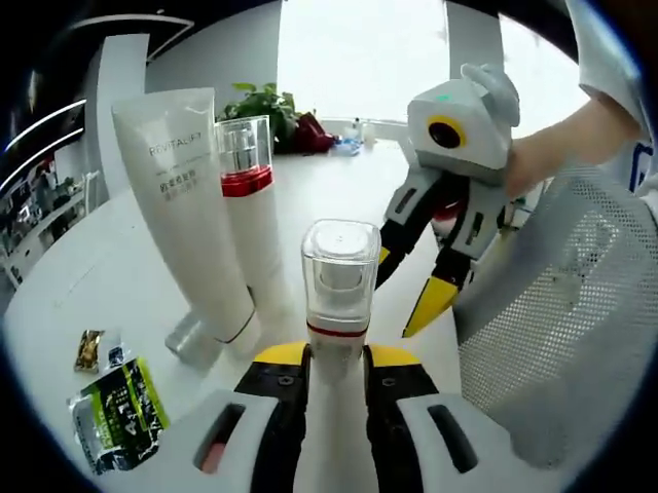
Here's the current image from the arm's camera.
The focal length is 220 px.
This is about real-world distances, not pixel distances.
**Please determine how far apart pixel (326,287) and pixel (363,245) are. Roughly is fine.**
Approximately 2 centimeters.

**Please determine how far apart pixel (321,121) and pixel (349,207) are. Roughly is fine.**
Approximately 207 centimeters.

**Please determine how far apart pixel (160,139) and pixel (178,343) are. Roughly is fine.**
Approximately 15 centimeters.

**how much further is pixel (349,207) than pixel (505,155) from the cam
Roughly is fine.**
Pixel (349,207) is 30 centimeters farther back.

